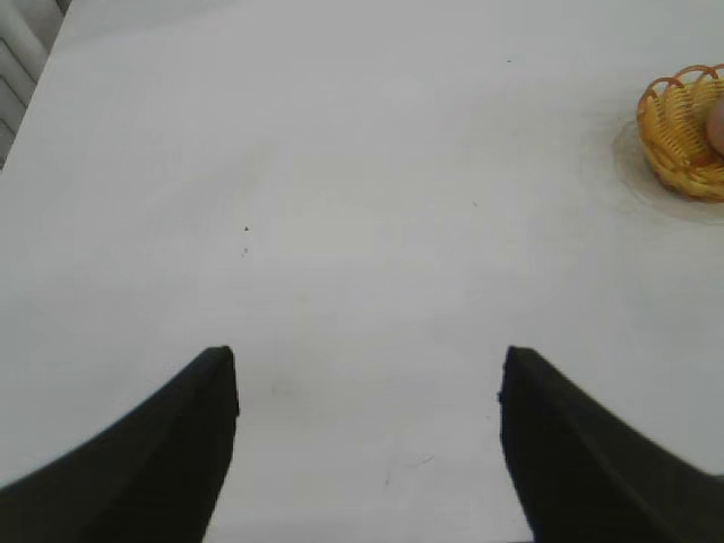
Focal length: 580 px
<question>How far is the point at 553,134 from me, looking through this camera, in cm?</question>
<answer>48.4</answer>
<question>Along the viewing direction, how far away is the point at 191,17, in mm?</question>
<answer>586</answer>
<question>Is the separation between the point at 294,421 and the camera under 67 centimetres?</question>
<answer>Yes</answer>
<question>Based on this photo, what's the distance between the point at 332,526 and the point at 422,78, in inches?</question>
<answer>14.9</answer>
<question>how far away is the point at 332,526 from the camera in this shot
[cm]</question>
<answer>31.6</answer>
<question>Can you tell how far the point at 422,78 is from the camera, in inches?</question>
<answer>20.8</answer>
